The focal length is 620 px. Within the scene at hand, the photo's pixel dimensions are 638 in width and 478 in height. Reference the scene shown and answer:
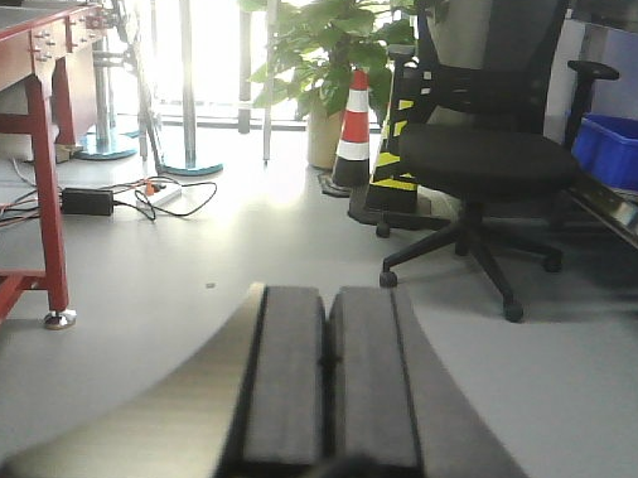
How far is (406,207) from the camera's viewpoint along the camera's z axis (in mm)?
2337

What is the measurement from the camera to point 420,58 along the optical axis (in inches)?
78.84

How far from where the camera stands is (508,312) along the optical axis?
179.3cm

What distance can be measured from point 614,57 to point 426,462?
2.455 meters

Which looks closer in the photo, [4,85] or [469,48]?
[4,85]

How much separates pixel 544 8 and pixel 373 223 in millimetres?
926

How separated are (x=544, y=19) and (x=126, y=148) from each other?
1.856m

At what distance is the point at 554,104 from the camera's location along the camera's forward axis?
87.94 inches

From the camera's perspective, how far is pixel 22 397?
1.393m

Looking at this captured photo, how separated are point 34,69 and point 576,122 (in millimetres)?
1481

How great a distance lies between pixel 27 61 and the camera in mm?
1302

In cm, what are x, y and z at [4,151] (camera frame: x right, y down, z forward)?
(-74.5, -20.7, 147.7)

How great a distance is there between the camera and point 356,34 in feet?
7.556

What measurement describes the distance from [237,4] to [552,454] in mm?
2148

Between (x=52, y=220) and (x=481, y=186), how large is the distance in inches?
43.02

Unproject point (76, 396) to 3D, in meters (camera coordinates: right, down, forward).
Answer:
(-0.531, 0.343, 1.403)

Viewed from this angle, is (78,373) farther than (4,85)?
Yes

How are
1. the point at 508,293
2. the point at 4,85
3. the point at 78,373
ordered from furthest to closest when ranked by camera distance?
the point at 508,293 > the point at 78,373 > the point at 4,85

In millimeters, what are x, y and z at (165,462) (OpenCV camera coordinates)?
(-16, 24, 69)

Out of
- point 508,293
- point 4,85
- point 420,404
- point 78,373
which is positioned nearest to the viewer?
point 420,404

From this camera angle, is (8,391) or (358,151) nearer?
(8,391)

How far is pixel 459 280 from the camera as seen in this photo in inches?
78.59

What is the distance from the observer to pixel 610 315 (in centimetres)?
186.9
